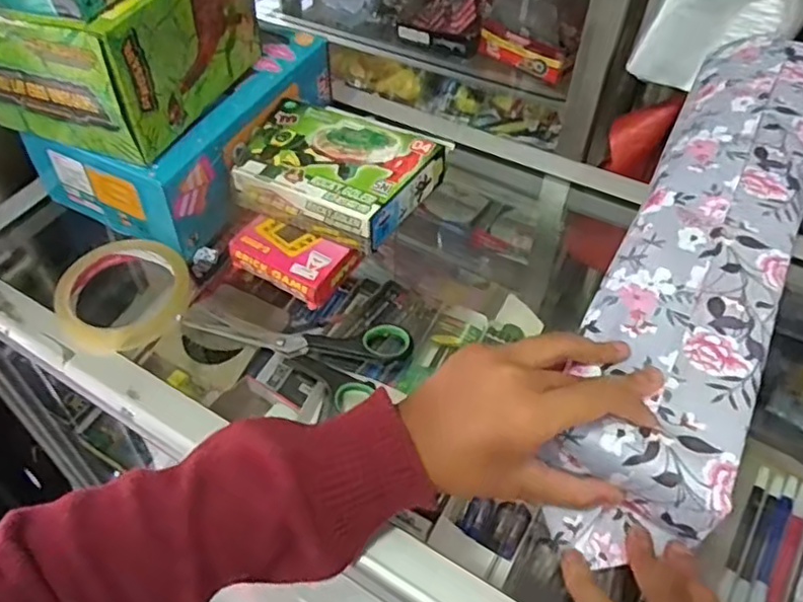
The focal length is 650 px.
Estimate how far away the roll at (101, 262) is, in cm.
47.4
